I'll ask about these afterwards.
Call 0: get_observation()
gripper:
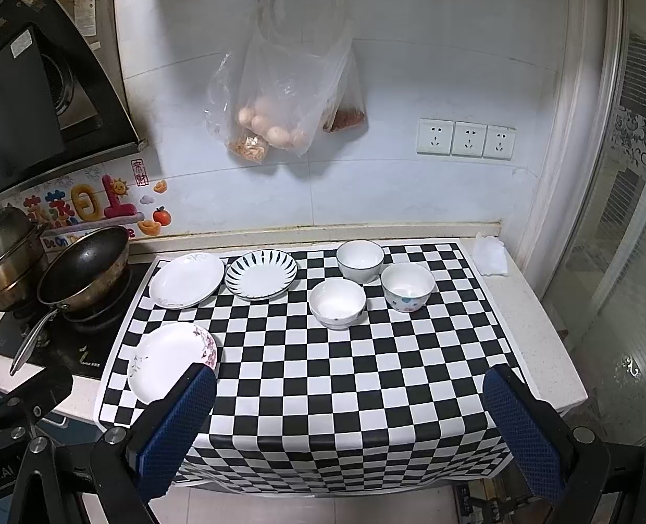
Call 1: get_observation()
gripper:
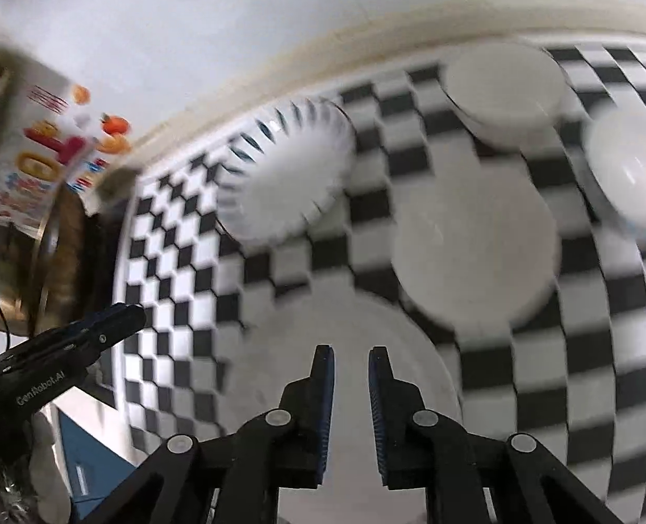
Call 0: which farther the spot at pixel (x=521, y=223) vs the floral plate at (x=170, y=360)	The spot at pixel (x=521, y=223).
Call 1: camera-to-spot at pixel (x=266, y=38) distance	32.5 cm.
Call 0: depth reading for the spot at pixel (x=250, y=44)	52.9 cm.
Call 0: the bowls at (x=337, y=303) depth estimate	64.6 cm.
